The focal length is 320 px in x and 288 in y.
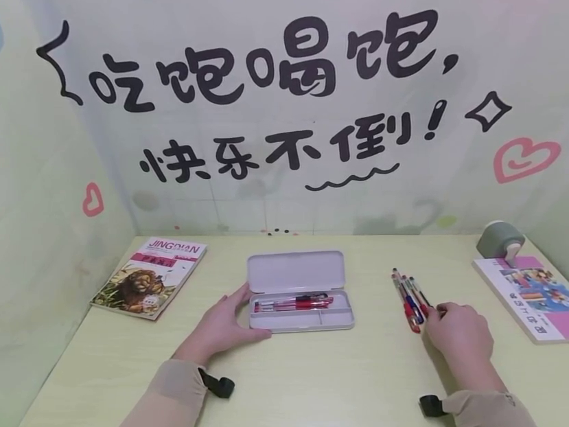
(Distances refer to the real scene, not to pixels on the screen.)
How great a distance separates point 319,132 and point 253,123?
4.99 inches

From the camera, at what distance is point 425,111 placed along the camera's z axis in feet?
1.967

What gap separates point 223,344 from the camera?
539mm

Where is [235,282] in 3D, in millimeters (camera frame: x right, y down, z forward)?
(-108, 169, 696)

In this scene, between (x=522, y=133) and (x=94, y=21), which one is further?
(x=522, y=133)

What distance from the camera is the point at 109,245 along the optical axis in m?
0.729

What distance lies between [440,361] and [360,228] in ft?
1.204

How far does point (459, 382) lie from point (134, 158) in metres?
0.726

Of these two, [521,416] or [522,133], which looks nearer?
[521,416]

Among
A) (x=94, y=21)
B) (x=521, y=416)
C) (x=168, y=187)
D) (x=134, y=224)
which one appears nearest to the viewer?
(x=521, y=416)

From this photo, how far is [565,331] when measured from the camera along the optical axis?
0.567m

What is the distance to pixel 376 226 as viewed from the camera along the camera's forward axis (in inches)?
31.33

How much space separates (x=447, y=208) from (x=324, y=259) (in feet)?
1.045

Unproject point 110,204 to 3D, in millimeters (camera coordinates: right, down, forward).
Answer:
(-400, -22, 711)

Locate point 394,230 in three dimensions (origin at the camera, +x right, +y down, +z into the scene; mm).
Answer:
(269, 47, 802)

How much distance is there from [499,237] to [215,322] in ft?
1.966

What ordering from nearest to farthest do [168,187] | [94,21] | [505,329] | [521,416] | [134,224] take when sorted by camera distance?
1. [521,416]
2. [94,21]
3. [505,329]
4. [168,187]
5. [134,224]

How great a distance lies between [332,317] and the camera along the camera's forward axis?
61.3 cm

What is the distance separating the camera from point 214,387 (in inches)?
19.17

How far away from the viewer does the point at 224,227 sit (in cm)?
82.0

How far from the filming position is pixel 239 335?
1.825 feet

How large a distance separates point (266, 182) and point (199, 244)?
247mm

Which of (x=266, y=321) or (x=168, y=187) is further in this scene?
(x=168, y=187)
